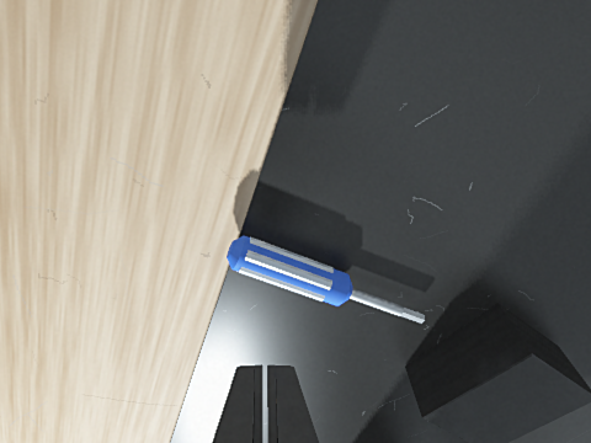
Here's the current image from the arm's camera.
1. What's the depth to the screwdriver at (303, 276)? Tell me briefly.
Estimated at 138 mm.
2. distance the screwdriver at (303, 276) and the block at (495, 380)
Tell me briefly.
approx 80 mm
3. Which one is more distant from the lens: the block at (495, 380) or the spot at pixel (121, 81)? Answer in a sentence.
The block at (495, 380), it's more distant.
4. Quick one: depth of the spot at pixel (371, 385)? Answer in a sentence.
It's about 191 mm away.
5. Work out how much farther the spot at pixel (116, 388) lies from the camera than the spot at pixel (539, 297) does. Answer in a sentence.
I'd say 26 mm.
6. the depth at the spot at pixel (346, 406)? Answer in a sentence.
The depth is 200 mm.
